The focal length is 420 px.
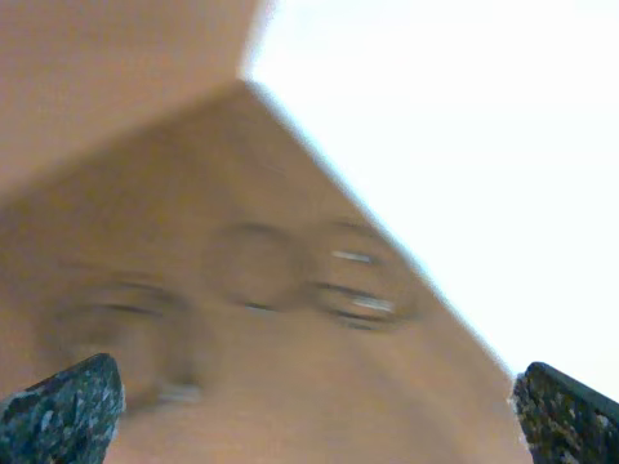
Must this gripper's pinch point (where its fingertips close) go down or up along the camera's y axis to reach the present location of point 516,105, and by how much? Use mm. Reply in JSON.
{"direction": "up", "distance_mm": 163}

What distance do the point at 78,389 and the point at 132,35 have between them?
0.442 metres

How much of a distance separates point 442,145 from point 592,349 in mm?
312

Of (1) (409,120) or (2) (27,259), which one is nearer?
(2) (27,259)

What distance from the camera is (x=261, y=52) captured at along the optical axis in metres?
0.610

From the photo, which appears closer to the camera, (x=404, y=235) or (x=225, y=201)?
(x=225, y=201)

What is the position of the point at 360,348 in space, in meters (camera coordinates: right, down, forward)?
(0.065, 0.148, 0.530)

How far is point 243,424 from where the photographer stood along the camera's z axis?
448 mm

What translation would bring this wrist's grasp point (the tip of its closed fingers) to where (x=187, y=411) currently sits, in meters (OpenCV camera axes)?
(-0.129, 0.151, 0.340)

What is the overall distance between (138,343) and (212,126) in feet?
0.979

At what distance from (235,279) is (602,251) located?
40.9 centimetres

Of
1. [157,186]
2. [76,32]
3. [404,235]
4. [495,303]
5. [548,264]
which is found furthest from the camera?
[404,235]

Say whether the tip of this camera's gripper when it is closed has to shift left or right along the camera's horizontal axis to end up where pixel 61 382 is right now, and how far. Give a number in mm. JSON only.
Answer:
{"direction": "left", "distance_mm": 48}

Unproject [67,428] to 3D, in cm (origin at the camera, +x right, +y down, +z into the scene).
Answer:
(-4.4, 3.6, 7.8)

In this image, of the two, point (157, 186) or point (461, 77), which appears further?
point (157, 186)

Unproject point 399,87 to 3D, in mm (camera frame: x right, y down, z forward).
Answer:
(107, -173, 494)

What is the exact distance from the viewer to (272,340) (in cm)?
49.4

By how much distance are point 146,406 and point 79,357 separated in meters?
0.082

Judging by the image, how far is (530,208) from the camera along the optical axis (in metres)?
0.457

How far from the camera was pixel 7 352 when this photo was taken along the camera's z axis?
402mm

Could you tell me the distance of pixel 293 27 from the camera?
1.820 feet

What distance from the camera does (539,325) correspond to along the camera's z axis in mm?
529

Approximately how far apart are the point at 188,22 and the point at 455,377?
0.555 m

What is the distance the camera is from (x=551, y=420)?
0.082 meters

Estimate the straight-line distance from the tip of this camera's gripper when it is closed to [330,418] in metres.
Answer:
0.428

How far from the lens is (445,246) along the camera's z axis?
1.866ft

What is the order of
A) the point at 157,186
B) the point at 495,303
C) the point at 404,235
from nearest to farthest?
the point at 157,186
the point at 495,303
the point at 404,235
